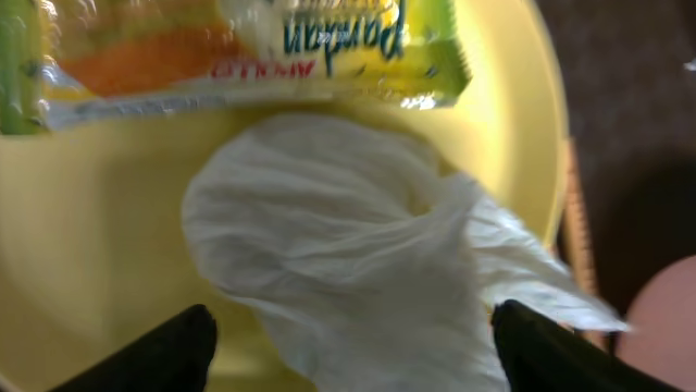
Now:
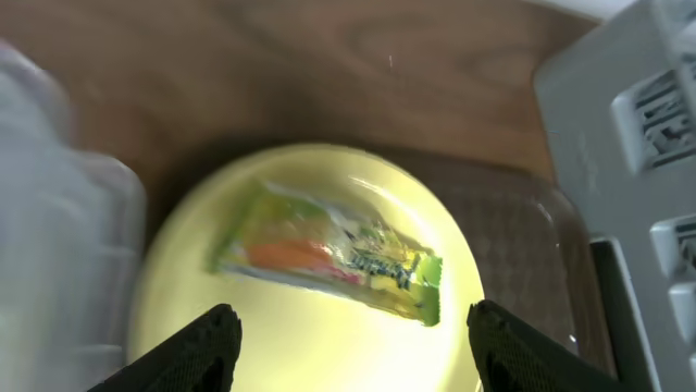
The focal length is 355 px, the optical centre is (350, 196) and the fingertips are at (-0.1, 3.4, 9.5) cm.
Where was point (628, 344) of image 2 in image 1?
out of view
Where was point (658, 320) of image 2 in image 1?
out of view
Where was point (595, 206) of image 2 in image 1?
out of view
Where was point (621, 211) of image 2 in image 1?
out of view
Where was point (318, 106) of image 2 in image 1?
out of view
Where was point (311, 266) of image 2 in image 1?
[211, 69]
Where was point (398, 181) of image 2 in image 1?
out of view
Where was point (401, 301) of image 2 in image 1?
[395, 76]
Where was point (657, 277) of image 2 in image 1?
out of view
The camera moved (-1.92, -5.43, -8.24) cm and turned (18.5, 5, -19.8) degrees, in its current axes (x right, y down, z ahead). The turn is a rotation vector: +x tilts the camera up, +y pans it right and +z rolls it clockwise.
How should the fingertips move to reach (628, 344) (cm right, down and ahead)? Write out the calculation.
In image 1: out of view, so can't triangulate
Depth ≈ 24.1 cm
Right of the camera ≈ 19.1 cm
Down from the camera ≈ 10.2 cm
Offset = (right, down, depth) - fingertips = (19.1, 10.2, 24.1) - (-0.1, 3.4, 9.5) = (19.2, 6.8, 14.6) cm
Between the fingers? no
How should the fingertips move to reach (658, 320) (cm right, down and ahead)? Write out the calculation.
In image 1: out of view, so can't triangulate
Depth ≈ 22.6 cm
Right of the camera ≈ 19.9 cm
Down from the camera ≈ 8.0 cm
Offset = (right, down, depth) - fingertips = (19.9, 8.0, 22.6) - (-0.1, 3.4, 9.5) = (20.0, 4.6, 13.1) cm
Between the fingers? no
